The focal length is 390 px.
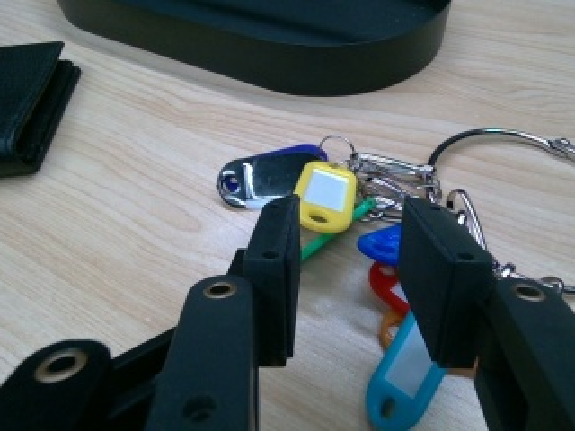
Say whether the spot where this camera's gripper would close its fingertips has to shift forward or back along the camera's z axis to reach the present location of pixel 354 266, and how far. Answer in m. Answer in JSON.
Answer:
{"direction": "forward", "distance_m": 0.038}

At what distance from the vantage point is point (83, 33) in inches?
10.81

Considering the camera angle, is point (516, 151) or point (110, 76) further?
point (110, 76)

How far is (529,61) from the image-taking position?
0.220 m

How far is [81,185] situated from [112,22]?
0.127 metres

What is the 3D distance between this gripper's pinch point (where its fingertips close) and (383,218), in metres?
0.047

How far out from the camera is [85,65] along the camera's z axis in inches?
9.84

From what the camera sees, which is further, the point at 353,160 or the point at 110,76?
the point at 110,76

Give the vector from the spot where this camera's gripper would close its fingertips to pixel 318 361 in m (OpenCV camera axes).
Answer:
(-0.008, 0.042, 0.017)

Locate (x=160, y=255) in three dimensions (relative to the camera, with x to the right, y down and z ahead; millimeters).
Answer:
(-50, 16, 159)

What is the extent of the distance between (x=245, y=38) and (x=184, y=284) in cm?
13.0

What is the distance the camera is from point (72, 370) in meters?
0.057

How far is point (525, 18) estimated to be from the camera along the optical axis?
0.250 meters

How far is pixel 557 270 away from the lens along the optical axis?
13.8 cm

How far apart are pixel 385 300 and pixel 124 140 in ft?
0.495

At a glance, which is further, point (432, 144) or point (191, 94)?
point (191, 94)

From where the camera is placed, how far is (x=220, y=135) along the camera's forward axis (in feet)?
0.659

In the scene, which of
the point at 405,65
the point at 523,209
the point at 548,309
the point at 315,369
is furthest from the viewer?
the point at 405,65

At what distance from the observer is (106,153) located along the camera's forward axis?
0.199 m

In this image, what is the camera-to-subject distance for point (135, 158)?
19.5 centimetres

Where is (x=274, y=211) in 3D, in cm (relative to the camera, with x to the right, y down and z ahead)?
(-0.3, -0.1, 9.6)

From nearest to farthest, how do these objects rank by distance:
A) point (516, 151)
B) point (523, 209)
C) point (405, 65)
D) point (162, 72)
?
point (523, 209) < point (516, 151) < point (405, 65) < point (162, 72)

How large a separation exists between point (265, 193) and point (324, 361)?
0.072 metres

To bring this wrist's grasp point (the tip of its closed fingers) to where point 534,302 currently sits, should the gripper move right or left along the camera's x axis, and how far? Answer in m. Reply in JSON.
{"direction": "right", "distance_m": 0.024}

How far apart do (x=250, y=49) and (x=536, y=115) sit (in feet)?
0.501

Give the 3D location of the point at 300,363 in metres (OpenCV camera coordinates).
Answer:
(0.005, 0.049, 0.129)
